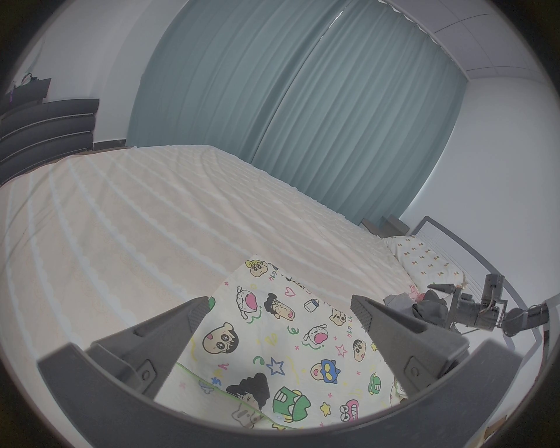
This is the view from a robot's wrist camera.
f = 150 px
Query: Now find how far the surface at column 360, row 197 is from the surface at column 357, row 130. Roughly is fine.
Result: ~651 mm
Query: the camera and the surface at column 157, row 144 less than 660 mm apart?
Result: No
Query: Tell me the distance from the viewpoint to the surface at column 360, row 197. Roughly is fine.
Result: ~1404 mm
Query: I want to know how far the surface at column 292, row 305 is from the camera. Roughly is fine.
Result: ~263 mm
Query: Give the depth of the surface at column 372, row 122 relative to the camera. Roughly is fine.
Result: ~1067 mm
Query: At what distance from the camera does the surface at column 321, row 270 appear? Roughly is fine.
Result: ~407 mm
